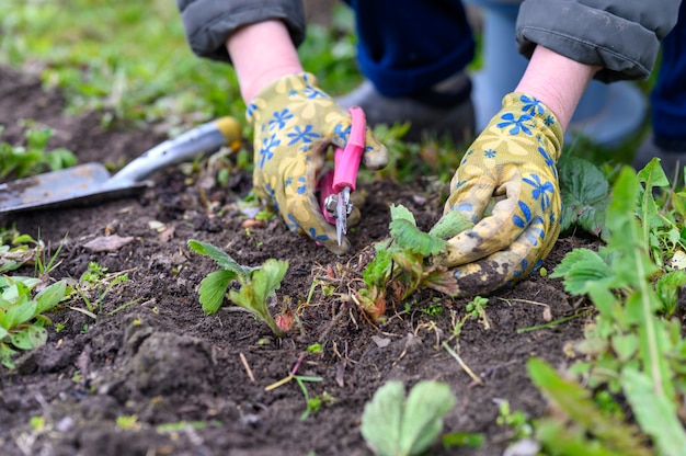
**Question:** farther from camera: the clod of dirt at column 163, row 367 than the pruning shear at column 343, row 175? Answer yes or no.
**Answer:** no

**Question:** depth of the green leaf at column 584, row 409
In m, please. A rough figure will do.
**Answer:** Relative to the camera, the green leaf at column 584, row 409 sits at a depth of 0.68m.

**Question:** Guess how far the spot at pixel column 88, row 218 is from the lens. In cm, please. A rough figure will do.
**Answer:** Along the camera's viewing axis, the spot at pixel column 88, row 218 is 107cm out.

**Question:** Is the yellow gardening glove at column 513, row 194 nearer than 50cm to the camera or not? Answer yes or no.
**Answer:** no

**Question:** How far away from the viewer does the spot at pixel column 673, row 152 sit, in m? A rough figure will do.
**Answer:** The depth of the spot at pixel column 673, row 152 is 1.24m.

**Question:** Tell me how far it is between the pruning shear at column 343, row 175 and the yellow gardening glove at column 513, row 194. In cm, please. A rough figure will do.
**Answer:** The distance of the pruning shear at column 343, row 175 from the yellow gardening glove at column 513, row 194 is about 15cm.

